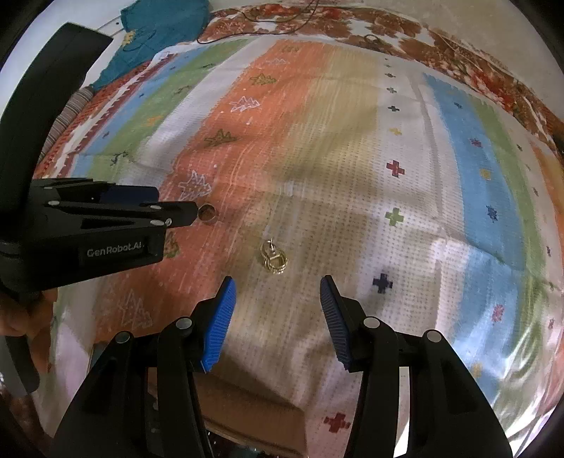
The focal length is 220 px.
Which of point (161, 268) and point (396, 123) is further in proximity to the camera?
point (396, 123)

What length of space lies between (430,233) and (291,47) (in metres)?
0.421

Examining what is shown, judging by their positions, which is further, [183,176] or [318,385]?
[183,176]

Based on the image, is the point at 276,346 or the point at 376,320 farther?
the point at 276,346

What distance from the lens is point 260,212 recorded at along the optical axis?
0.187m

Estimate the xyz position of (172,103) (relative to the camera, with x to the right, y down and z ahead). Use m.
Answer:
(-0.174, -0.204, 0.272)

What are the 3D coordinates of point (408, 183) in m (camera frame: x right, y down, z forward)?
(0.124, -0.046, 0.182)

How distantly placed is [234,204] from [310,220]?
7.0cm

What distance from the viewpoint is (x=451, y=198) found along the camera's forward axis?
17.1 cm

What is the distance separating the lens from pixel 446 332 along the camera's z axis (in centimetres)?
12.5

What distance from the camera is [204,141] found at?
228 millimetres

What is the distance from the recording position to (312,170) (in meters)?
0.195

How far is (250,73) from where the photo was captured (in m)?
0.282

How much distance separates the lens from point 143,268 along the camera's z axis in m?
0.170

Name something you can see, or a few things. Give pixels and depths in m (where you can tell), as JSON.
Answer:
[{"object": "black cable", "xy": [259, 33]}, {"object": "ring", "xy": [207, 212]}, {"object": "gold earring", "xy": [273, 260], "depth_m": 0.169}]

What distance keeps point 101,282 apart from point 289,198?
0.212 metres

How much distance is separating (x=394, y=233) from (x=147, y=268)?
22.0 centimetres

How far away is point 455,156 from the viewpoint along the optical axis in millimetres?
193
